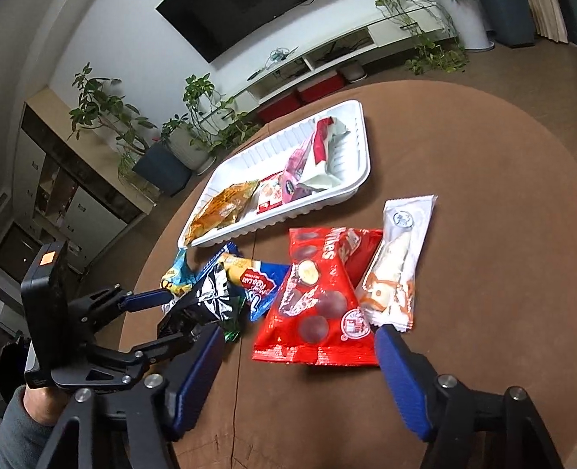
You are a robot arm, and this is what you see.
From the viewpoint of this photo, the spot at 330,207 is 25.5 centimeters away.
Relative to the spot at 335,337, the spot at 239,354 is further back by 6.9 centimeters.
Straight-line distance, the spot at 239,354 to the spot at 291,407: 7.2 centimeters.
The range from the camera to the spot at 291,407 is 15.0 centimeters.
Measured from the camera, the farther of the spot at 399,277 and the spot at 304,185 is the spot at 304,185.
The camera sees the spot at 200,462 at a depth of 15.1 centimeters.
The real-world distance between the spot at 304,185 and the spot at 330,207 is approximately 3.5 centimeters.
